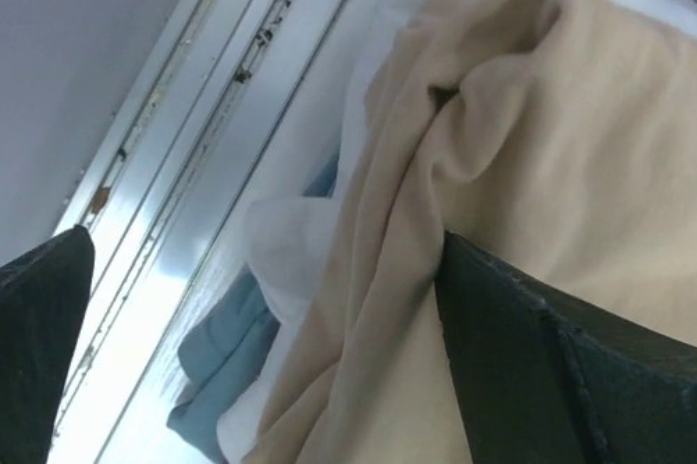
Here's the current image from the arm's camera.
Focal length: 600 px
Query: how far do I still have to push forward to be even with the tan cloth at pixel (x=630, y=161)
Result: 0.7 inches.
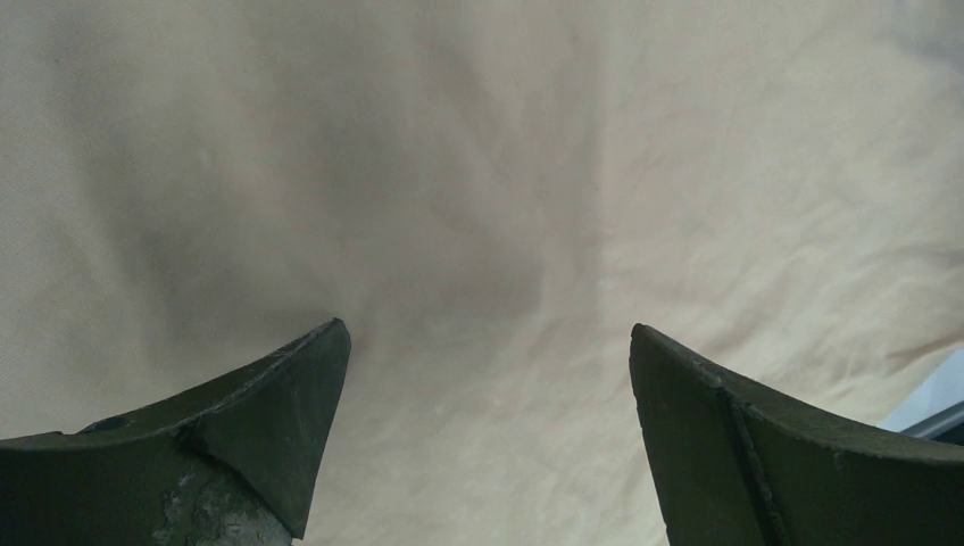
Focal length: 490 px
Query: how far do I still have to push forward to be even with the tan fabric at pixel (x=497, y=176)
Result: 1.9 inches.
